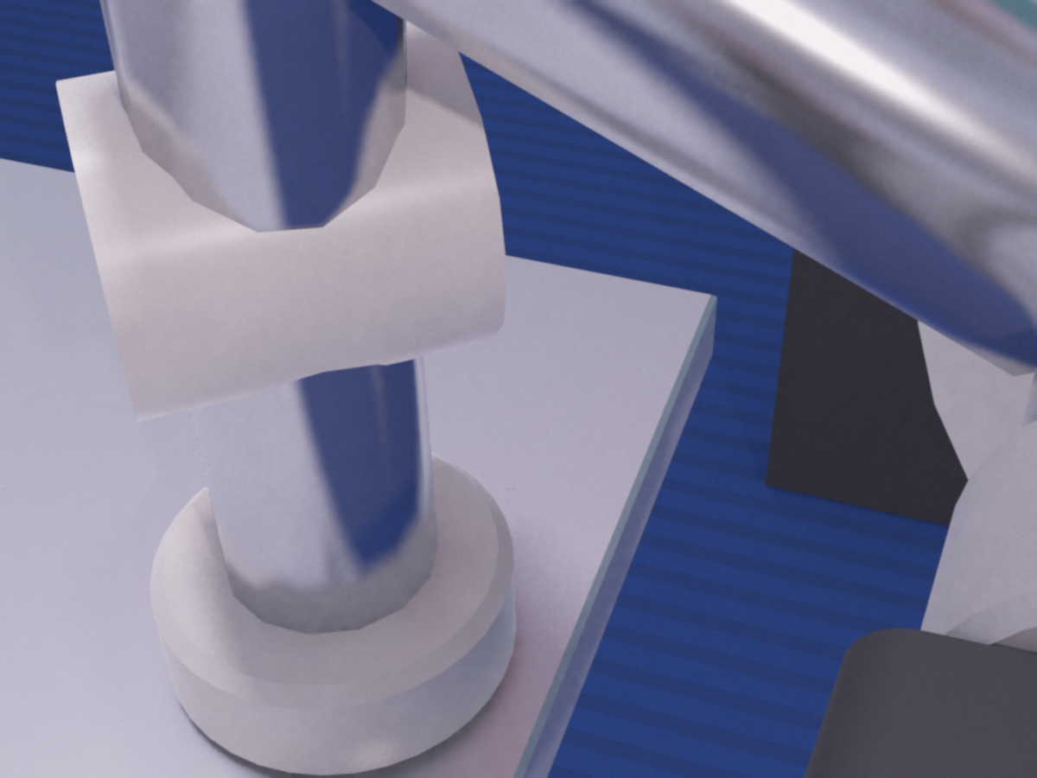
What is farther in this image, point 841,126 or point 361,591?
point 361,591

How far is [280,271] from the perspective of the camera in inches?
11.75

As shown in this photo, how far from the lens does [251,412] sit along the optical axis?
1.095ft

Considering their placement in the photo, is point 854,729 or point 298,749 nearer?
point 854,729

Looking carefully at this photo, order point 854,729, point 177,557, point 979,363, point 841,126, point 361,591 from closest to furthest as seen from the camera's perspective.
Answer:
1. point 854,729
2. point 841,126
3. point 979,363
4. point 361,591
5. point 177,557

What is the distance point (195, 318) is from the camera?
0.297 meters

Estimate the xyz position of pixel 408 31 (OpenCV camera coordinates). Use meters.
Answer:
(-0.023, -0.074, 0.318)

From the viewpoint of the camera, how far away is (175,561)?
40.0 cm

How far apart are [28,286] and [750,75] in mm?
379

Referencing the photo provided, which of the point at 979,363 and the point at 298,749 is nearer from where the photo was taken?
the point at 979,363

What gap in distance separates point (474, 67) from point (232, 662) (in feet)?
5.904

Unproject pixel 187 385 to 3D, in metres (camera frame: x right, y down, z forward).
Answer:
(-0.067, -0.001, 0.309)

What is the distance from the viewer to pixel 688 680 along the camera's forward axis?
131.2cm

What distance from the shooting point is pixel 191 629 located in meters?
0.383

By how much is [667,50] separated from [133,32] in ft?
0.316

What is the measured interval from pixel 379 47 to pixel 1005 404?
13.0 cm

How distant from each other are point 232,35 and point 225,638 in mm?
175

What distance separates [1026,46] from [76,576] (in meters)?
0.311

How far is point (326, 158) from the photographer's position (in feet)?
0.935

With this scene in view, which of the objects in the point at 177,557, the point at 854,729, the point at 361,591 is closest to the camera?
the point at 854,729

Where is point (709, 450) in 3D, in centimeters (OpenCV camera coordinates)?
(19.1, 6.2, 152.4)

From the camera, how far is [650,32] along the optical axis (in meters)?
0.232

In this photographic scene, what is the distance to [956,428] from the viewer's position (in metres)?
0.296
